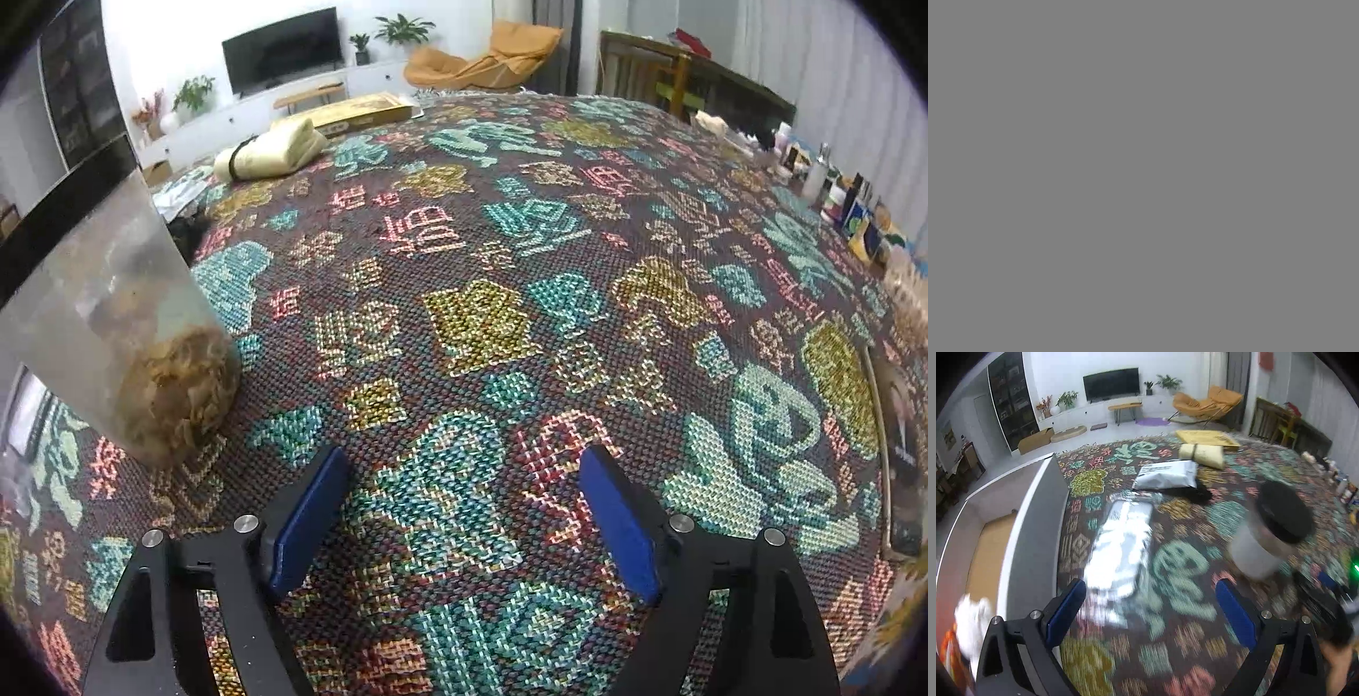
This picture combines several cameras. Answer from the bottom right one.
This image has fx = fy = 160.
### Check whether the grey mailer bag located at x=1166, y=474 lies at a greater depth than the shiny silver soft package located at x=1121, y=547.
Yep.

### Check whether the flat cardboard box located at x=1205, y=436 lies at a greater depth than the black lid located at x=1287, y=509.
Yep.

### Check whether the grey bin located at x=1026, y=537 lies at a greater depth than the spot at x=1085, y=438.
Nope.

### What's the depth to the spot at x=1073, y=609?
Close to 8.3 cm.

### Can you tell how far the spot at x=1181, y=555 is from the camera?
Its depth is about 25.6 cm.

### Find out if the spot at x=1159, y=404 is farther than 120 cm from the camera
Yep.

